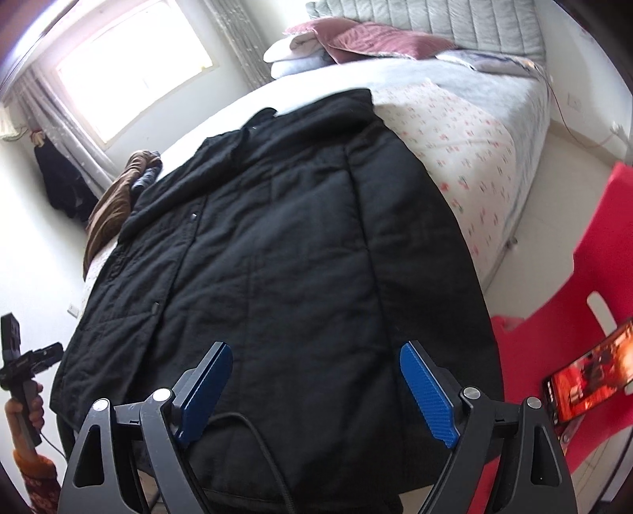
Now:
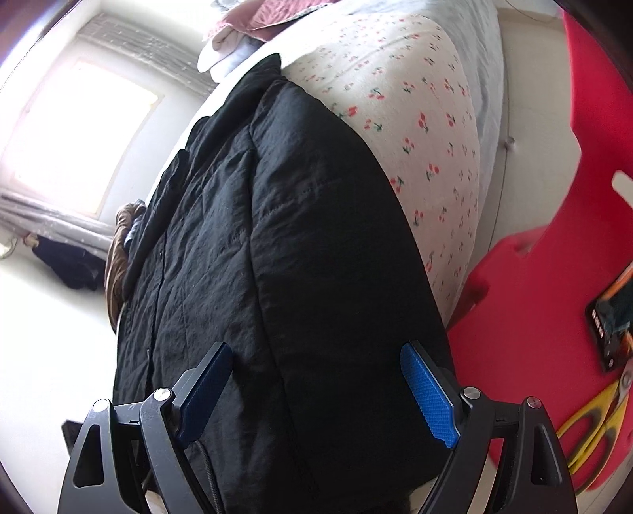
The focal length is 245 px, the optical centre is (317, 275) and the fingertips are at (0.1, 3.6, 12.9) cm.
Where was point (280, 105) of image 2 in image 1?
[388, 149]
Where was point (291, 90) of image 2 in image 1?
[398, 140]
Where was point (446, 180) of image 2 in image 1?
[479, 261]
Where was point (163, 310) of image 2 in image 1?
[202, 271]
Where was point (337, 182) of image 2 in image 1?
[441, 234]
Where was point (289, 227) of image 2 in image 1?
[405, 253]
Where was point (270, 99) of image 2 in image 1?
[373, 136]
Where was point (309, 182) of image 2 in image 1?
[419, 224]
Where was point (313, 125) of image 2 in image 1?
[426, 184]
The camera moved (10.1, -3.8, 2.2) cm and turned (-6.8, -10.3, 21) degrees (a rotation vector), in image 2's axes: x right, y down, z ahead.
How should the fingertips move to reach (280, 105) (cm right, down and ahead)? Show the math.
In image 1: (388, 149)
Lens distortion: too large to triangulate
Estimated depth: about 20.6 cm
Right of the camera: about -3.8 cm
Down from the camera: about -17.5 cm
From the fingertips = (right, down, depth) - fingertips = (-3.8, -17.5, 20.6) - (0.1, 3.6, 12.9) = (-3.9, -21.1, 7.7) cm
Would closing now pinch that exact spot? no
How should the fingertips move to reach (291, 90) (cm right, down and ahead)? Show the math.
In image 1: (398, 140)
Lens distortion: too large to triangulate
Estimated depth: about 20.8 cm
Right of the camera: about -2.8 cm
Down from the camera: about -20.0 cm
From the fingertips = (right, down, depth) - fingertips = (-2.8, -20.0, 20.8) - (0.1, 3.6, 12.9) = (-2.9, -23.6, 7.9) cm
Would closing now pinch that exact spot? no
